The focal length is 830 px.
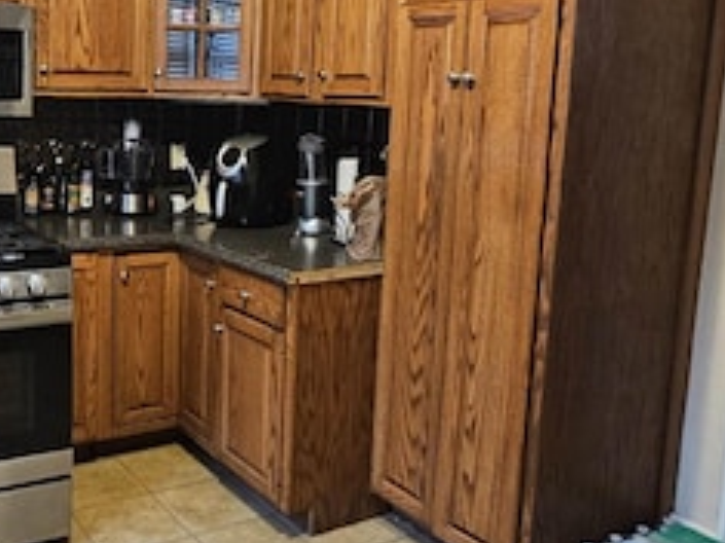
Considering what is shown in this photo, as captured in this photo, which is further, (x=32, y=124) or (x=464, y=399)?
(x=32, y=124)

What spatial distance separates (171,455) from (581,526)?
145 centimetres

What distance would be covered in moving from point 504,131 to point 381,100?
0.57 metres

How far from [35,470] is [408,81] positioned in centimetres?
160

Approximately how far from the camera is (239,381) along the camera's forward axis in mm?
2830

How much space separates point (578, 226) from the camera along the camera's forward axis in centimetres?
229

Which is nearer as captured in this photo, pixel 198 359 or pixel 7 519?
pixel 7 519

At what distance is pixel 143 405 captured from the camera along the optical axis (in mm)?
3085

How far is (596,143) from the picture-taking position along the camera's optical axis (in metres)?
2.27

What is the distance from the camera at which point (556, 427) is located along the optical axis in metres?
2.39

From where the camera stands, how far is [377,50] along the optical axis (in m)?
2.75

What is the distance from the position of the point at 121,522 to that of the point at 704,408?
1.75m

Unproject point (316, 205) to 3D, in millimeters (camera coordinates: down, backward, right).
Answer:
(-245, -3093, -188)

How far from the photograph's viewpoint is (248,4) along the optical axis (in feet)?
10.3

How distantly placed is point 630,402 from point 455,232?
657 millimetres

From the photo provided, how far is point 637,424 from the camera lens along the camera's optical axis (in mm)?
2615

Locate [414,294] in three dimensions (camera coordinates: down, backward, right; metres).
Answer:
(0.06, -2.60, 0.13)

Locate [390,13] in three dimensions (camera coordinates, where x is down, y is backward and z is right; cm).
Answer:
(-82, -268, 7)

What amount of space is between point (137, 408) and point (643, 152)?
6.17ft

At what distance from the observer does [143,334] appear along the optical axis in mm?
3014

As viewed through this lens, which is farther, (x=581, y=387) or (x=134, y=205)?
(x=134, y=205)
